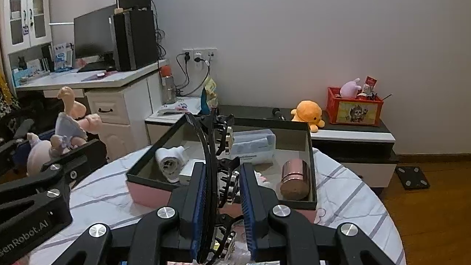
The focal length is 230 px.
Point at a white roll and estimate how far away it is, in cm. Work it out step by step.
Location: (171, 161)
Opposite edges: (157, 166), (186, 163)
Span in the image = √((186 − 157)² + (166 − 163)²) = 29 px
Physical span ≈ 5.0 cm
Depth = focal length × physical span / span in the image = 230 × 5.0 / 29 = 39.7 cm
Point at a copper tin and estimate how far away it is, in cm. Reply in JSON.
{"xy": [296, 179], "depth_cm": 30.4}
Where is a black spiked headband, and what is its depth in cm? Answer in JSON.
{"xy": [210, 173], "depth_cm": 10.7}
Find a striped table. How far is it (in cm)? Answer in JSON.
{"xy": [354, 214], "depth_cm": 27.0}
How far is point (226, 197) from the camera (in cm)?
10.8
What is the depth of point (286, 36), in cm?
128.8
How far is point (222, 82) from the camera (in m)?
1.51
